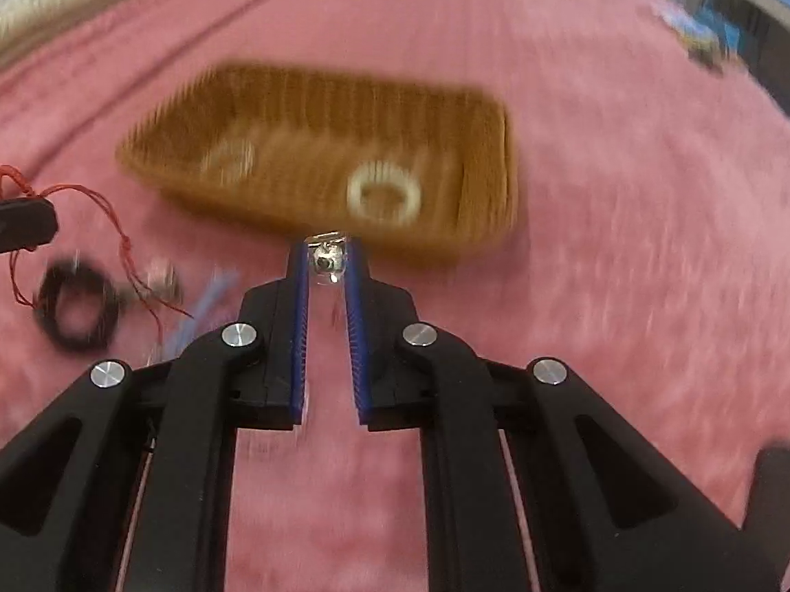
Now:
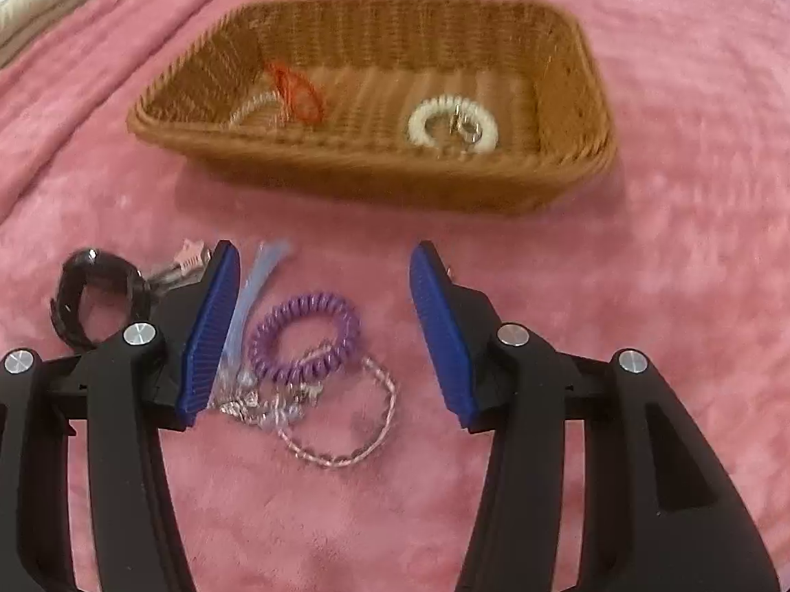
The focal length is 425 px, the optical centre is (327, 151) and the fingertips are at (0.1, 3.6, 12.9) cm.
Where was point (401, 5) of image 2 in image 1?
[360, 83]
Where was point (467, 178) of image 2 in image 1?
[387, 240]
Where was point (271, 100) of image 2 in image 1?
[237, 154]
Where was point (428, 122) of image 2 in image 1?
[364, 189]
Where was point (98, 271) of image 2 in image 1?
[78, 276]
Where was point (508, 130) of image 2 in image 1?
[432, 202]
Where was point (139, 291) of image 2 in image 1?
[111, 299]
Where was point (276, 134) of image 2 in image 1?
[238, 185]
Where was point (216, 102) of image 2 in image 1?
[190, 145]
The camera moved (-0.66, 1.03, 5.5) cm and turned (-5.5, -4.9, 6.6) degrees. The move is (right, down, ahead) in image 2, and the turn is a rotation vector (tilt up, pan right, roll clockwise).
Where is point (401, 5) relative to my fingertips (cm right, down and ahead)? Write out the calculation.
Match in image 1: (360, 83)
Lens distortion: too large to triangulate
Estimated depth ≈ 31.9 cm
Right of the camera ≈ 5.9 cm
Down from the camera ≈ -11.6 cm
Offset = (right, down, depth) - fingertips = (5.9, -11.6, 31.9) - (0.1, 3.6, 12.9) = (5.8, -15.2, 19.0) cm
Would closing now pinch that exact spot? no
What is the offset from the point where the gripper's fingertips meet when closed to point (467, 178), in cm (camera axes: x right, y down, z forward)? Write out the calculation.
Match in image 1: (387, 240)
Lens distortion: too large to triangulate
Estimated depth ≈ 17.8 cm
Right of the camera ≈ 6.1 cm
Down from the camera ≈ 1.2 cm
Offset = (right, down, depth) - fingertips = (6.1, 1.2, 17.8) - (0.1, 3.6, 12.9) = (6.0, -2.4, 4.9) cm
Would closing now pinch that exact spot? no
